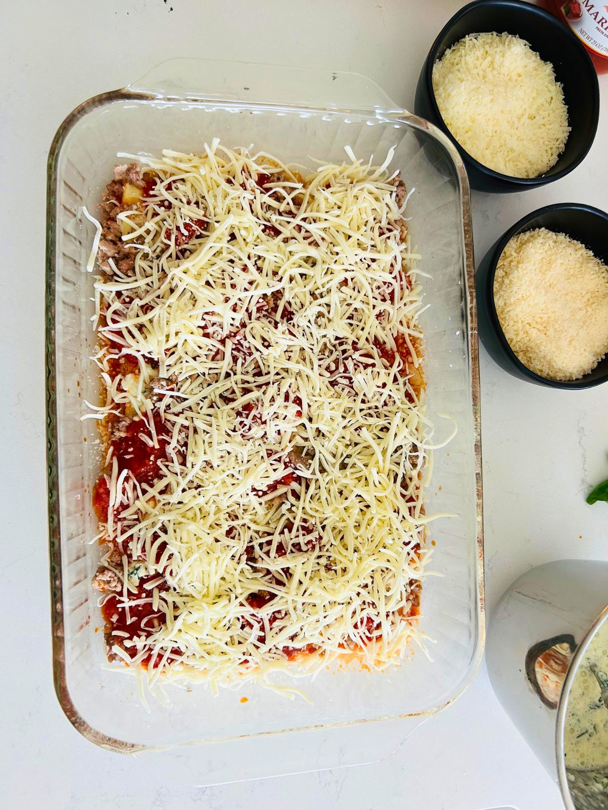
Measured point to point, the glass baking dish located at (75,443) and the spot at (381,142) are 23 cm apart.
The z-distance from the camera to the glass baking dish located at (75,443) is 35 cm.
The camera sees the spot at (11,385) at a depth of 40 cm.
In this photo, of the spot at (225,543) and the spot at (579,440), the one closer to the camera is the spot at (225,543).
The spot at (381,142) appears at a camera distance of 38 cm.
